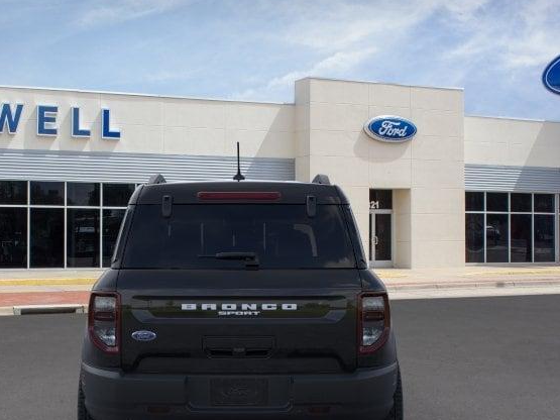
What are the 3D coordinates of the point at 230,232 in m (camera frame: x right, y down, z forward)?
(-0.31, 0.14, 4.87)

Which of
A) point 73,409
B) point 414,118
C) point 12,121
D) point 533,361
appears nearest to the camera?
point 73,409

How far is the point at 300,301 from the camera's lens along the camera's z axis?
451 cm

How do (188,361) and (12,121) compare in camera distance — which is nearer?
(188,361)

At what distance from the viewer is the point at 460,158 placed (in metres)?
30.2

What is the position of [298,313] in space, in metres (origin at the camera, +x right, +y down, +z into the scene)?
(0.10, 0.60, 4.50)

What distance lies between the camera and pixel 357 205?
1117 inches

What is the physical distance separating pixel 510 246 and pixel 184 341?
97.2ft

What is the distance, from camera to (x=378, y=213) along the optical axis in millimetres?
29628

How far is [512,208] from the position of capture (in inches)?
1280

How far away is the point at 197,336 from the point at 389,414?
142 cm

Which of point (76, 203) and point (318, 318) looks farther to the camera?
point (76, 203)

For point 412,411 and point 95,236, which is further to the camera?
point 95,236

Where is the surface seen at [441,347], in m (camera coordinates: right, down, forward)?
(2.20, 1.88, 10.74)

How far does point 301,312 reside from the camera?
177 inches

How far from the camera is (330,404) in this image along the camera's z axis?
4444 millimetres

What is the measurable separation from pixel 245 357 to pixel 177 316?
46 centimetres

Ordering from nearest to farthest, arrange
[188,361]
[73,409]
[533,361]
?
[188,361] < [73,409] < [533,361]

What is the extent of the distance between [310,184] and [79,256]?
22.3m

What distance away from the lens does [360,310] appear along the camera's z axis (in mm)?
4553

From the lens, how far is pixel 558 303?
1803 centimetres

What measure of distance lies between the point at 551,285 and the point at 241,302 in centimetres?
2185

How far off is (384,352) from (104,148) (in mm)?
22746
